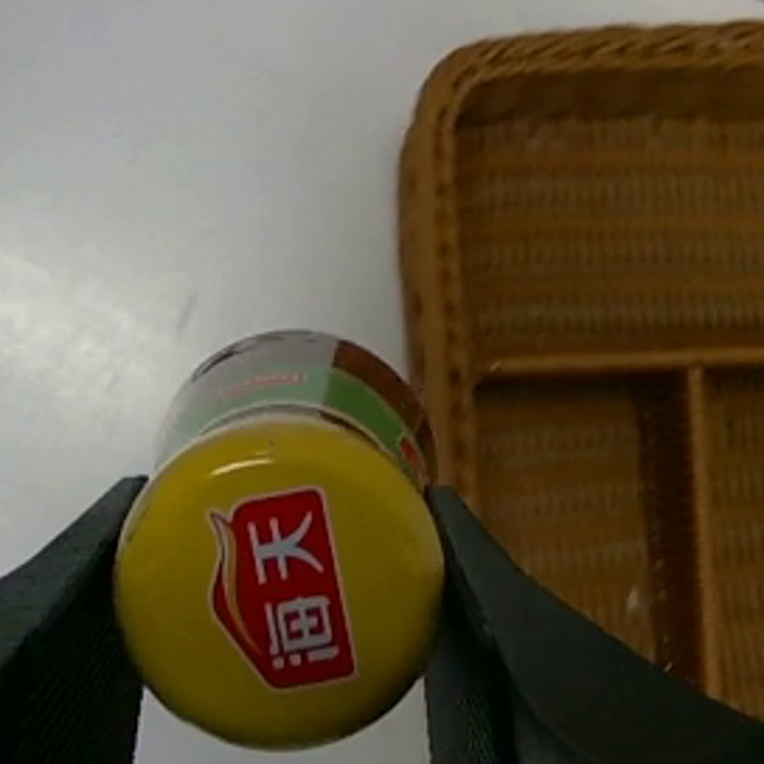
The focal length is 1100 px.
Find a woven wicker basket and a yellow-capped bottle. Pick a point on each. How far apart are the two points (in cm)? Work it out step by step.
Woven wicker basket: at (762, 321), depth ≈ 48.1 cm
Yellow-capped bottle: at (282, 571), depth ≈ 10.7 cm
Gap in the image plane ≈ 19.9 cm
Depth gap = 48.1 - 10.7 = 37.4 cm
Straight-line distance = sqrt(gap in the image plane^2 + depth gap^2) = sqrt(19.9^2 + 37.4^2) = 42.4 cm
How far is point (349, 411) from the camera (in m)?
0.128
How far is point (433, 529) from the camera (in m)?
0.113
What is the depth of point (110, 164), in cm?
44.4
